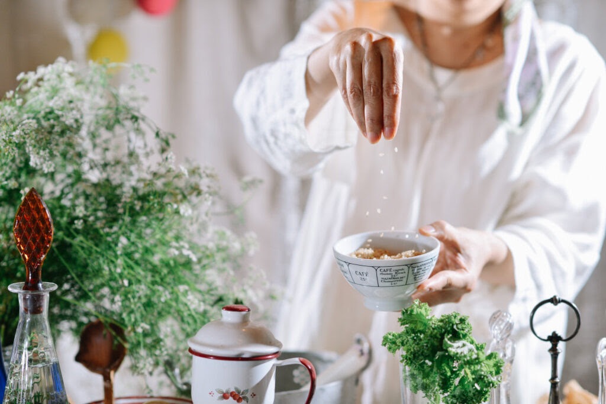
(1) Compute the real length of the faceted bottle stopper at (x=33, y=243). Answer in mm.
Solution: 125
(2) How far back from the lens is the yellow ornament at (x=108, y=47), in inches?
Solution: 70.7
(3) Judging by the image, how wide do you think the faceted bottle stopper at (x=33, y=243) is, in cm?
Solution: 3.5
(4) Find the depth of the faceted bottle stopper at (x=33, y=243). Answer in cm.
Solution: 90.5
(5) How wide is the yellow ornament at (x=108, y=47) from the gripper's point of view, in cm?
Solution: 7.8
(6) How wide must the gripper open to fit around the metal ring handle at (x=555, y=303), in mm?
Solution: 51
